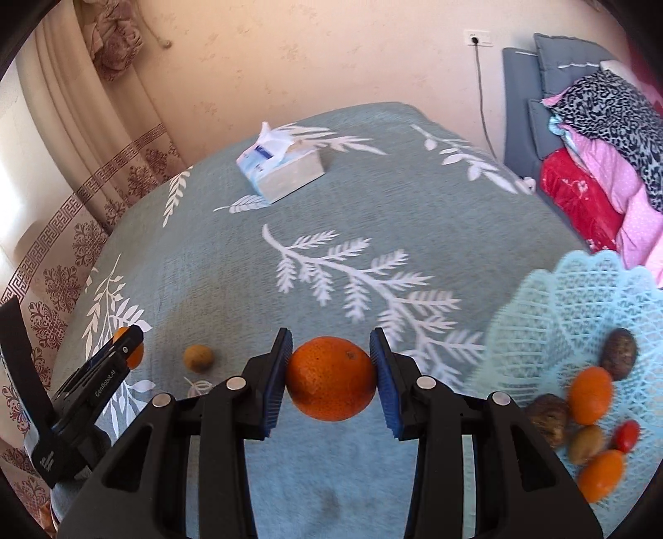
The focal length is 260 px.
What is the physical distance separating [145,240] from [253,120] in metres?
0.788

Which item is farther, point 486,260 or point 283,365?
point 486,260

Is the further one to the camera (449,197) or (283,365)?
(449,197)

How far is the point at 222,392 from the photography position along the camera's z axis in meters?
0.071

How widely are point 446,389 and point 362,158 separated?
33.7 cm

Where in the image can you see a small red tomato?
(625,434)

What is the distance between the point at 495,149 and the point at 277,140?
4.773ft

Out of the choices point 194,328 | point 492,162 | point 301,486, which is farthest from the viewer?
point 492,162

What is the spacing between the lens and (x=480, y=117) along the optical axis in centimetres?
99.8

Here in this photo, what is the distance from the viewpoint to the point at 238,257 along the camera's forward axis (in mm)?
281

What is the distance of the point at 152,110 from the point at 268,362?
1190 mm

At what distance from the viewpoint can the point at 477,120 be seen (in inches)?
39.90

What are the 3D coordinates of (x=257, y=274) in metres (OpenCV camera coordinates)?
(-0.073, 0.002, 0.257)

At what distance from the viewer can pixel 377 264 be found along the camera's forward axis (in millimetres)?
225

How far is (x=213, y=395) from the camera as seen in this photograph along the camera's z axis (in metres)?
0.069

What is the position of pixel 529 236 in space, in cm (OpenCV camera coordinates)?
(19.1, -3.4, 18.5)

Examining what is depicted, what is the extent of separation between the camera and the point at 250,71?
75.6cm

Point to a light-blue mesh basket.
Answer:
(581, 298)

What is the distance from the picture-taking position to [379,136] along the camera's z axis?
374 mm

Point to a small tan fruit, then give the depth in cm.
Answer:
(199, 357), 19.3 cm
